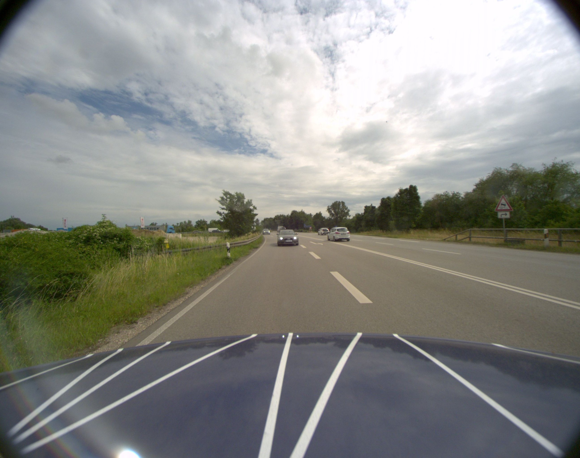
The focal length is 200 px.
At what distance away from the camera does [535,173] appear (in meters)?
26.7

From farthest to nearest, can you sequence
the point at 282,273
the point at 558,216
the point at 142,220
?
the point at 142,220 → the point at 558,216 → the point at 282,273

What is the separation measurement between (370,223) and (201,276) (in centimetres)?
5424

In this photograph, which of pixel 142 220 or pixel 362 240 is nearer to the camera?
pixel 362 240

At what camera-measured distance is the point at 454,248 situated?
45.5ft

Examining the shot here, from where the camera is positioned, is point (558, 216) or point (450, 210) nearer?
point (558, 216)

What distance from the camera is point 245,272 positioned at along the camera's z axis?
7965 mm

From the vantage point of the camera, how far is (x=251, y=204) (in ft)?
101

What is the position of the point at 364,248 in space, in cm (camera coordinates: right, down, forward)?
(548, 128, 1517)

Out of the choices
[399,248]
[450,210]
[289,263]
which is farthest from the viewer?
[450,210]

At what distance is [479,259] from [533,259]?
1.92 m

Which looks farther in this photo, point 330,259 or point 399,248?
point 399,248

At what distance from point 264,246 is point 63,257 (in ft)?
47.7

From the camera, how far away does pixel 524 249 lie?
11.1 meters

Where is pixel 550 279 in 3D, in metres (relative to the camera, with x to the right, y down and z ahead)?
(7.50, 1.40, 5.89)

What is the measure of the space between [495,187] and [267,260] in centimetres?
4088

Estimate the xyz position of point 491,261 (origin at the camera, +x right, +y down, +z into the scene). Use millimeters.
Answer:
(8662, 1305, 8800)

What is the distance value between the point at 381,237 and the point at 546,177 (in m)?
22.8

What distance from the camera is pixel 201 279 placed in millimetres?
6647

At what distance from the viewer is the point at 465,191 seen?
36.6 metres

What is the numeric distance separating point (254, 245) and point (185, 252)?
6.13 m

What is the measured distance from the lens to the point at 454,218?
123ft

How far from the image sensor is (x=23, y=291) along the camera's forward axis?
4.27 m
